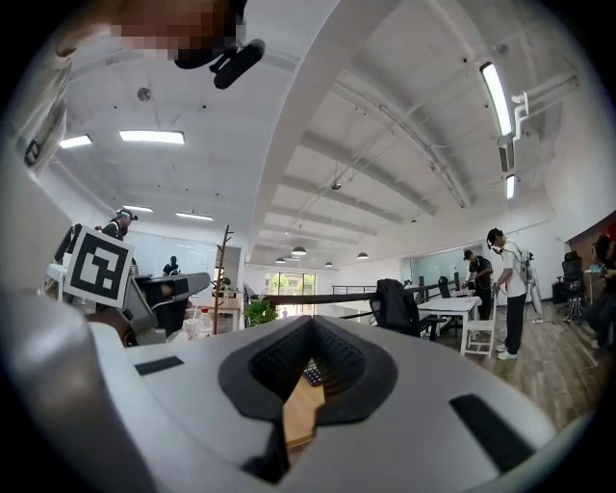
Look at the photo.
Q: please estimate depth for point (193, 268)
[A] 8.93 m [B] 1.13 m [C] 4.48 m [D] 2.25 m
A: [C]
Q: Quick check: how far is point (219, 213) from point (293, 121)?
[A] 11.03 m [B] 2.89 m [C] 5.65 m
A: [C]
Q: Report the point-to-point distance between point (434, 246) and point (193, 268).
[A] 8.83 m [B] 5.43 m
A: [A]
